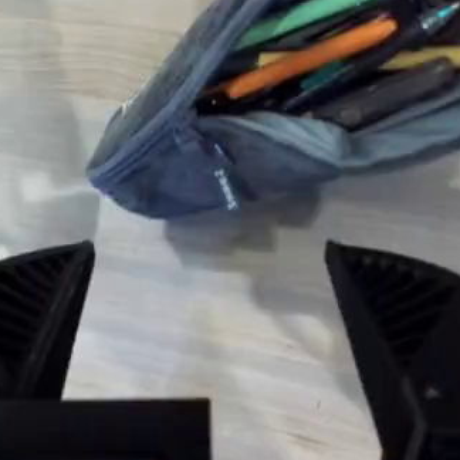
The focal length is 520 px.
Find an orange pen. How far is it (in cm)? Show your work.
Pixel: (368, 36)
Endpoints: (226, 93), (396, 24)
Size in the image = sqrt((396 - 226)**2 + (93 - 24)**2) = 183 px
Actual size ~ 8.5 cm
Depth = focal length * actual size / size in the image = 520 * 8.5 / 183 = 24.2 cm
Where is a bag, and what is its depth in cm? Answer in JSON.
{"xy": [182, 163], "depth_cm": 25.3}
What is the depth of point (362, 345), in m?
0.14
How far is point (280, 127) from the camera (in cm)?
23.5
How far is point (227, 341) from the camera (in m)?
0.34
